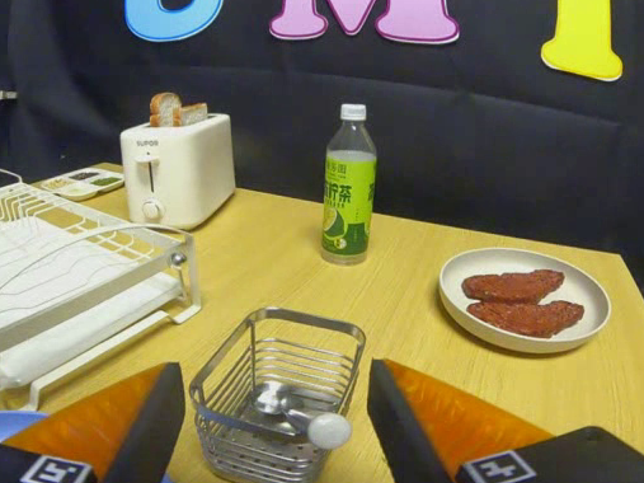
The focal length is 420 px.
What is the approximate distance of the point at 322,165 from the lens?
740 millimetres

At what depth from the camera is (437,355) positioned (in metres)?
0.338

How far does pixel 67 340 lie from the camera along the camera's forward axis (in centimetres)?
30.7

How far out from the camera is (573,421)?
245mm

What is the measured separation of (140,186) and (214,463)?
43.3 cm

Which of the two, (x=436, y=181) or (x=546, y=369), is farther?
(x=436, y=181)

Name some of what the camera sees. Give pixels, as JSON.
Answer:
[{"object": "wire basket", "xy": [278, 397]}]

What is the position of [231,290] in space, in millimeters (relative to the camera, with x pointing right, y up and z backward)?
(-95, -61, -436)

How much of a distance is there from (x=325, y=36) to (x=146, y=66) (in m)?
0.397

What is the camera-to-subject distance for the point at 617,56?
50.3 cm

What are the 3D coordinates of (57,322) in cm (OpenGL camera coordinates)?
(-18.8, -7.2, -25.3)

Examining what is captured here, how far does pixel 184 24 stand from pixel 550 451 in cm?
87.6

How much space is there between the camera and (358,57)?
633 mm

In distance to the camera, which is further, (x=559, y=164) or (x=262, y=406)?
(x=559, y=164)

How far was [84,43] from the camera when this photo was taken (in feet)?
2.495

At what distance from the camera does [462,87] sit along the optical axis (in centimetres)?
60.9

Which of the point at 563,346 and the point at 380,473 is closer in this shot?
the point at 380,473

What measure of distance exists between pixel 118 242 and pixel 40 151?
67.8cm
